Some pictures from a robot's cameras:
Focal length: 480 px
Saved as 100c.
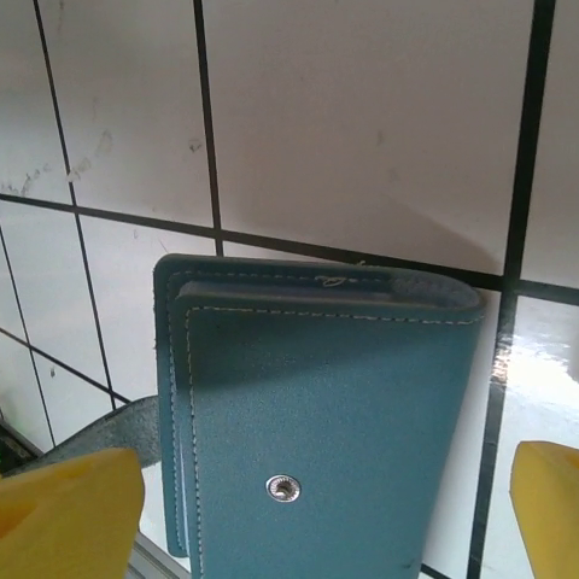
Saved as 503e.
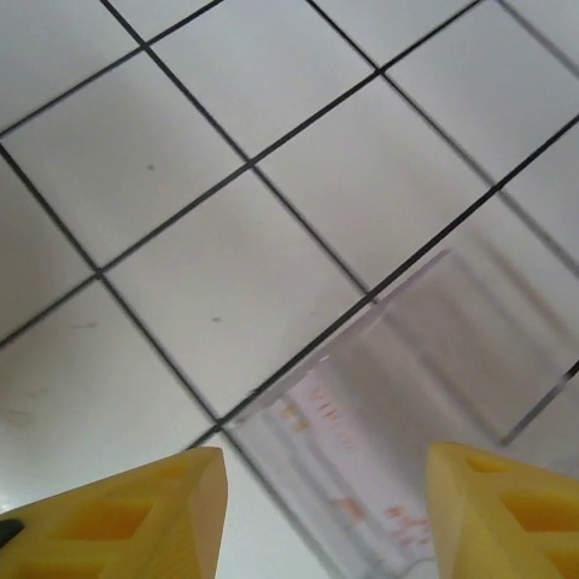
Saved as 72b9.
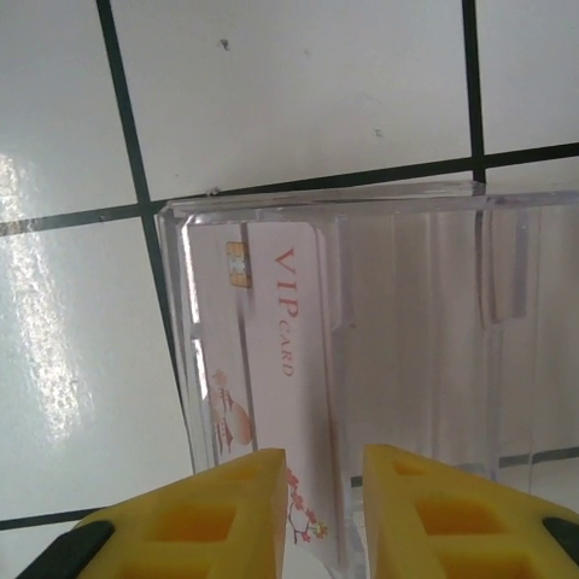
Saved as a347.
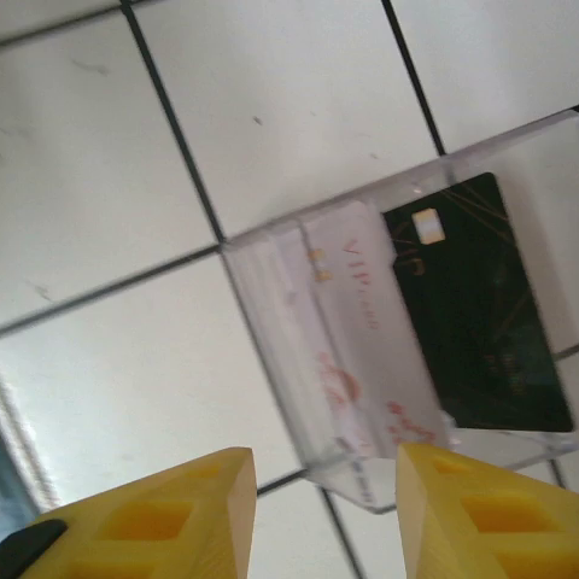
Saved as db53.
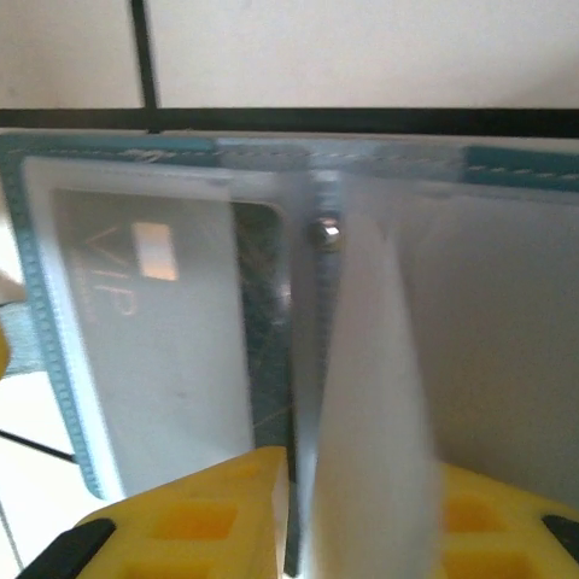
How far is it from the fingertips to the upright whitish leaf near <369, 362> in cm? 2.8 centimetres.
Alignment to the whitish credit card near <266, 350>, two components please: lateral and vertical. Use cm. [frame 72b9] Left: 1.4 centimetres, then up: 0.9 centimetres.
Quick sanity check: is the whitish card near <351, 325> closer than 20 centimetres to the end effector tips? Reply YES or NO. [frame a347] YES.
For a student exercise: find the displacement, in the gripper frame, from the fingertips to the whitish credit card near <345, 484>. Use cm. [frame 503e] Right: 1.2 centimetres, then down: 10.5 centimetres, then forward: 9.1 centimetres.
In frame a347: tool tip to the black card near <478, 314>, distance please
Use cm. 9.0 centimetres.
